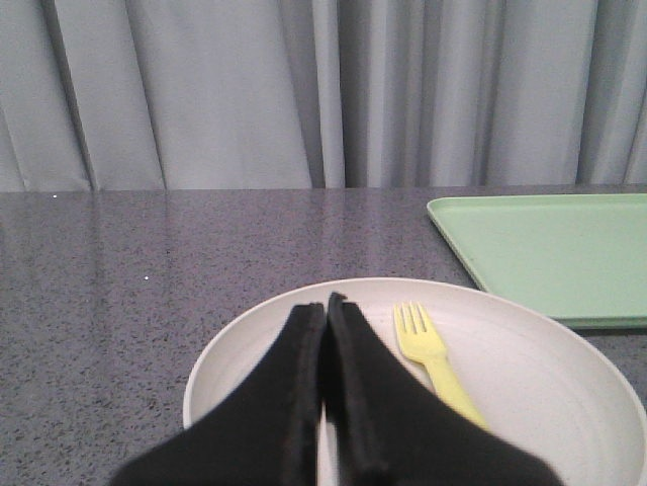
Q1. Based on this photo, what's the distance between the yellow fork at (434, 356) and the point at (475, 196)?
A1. Straight line: 0.371 metres.

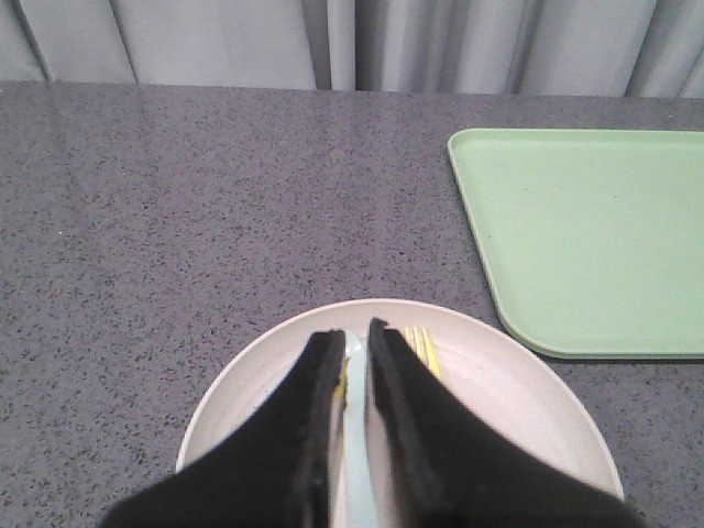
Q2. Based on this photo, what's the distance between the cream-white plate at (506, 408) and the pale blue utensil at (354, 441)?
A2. Straight line: 0.186 metres.

